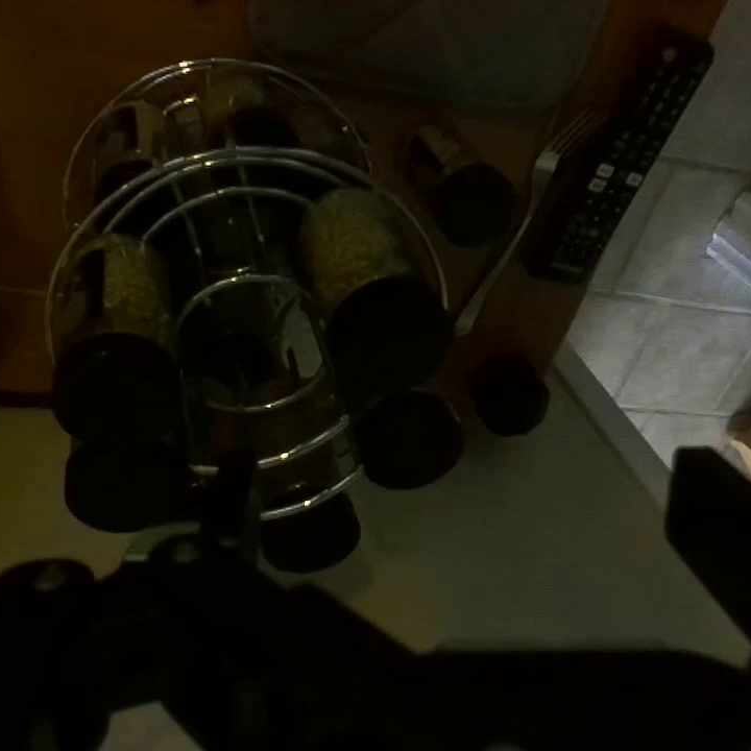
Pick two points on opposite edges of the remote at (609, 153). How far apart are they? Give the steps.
Physical size ≈ 4.3 cm
Edges: (590, 142), (646, 174)
Apparent size = √((646 - 590)² + (174 - 142)²) = 64 px
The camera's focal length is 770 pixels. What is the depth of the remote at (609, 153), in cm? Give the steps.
Depth = focal length × physical size / apparent size = 770 × 4.3 / 64 = 51.7 cm
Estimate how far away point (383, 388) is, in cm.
28.6
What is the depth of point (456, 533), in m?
0.541
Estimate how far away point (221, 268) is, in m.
0.313
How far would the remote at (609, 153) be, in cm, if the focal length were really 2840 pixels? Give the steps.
Depth = focal length × physical size / apparent size = 2840 × 4.3 / 64 = 190.8 cm
